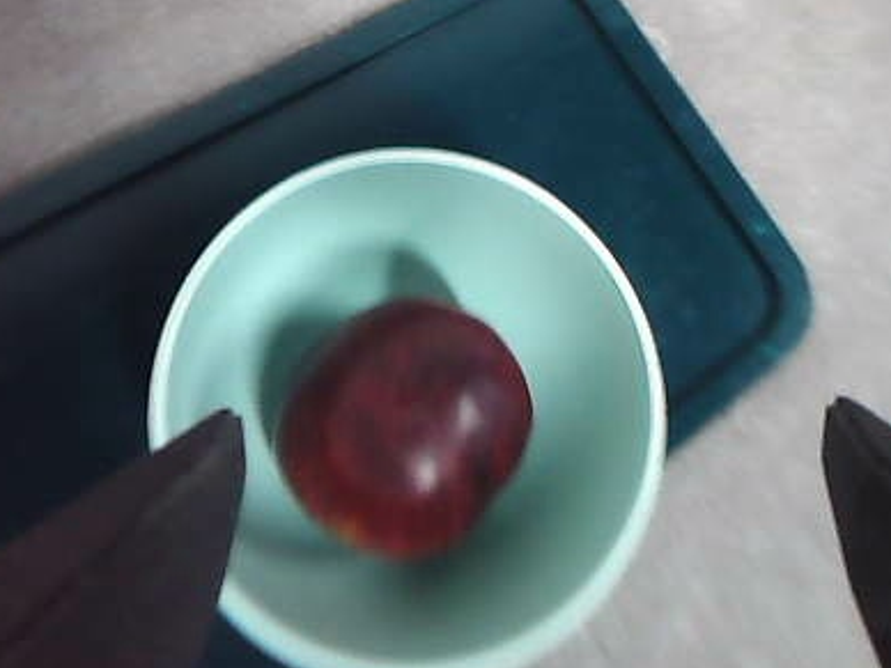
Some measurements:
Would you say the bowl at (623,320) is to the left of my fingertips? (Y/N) N
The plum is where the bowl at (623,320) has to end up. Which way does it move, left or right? left
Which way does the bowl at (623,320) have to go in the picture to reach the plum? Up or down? down
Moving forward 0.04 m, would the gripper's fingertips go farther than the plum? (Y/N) N
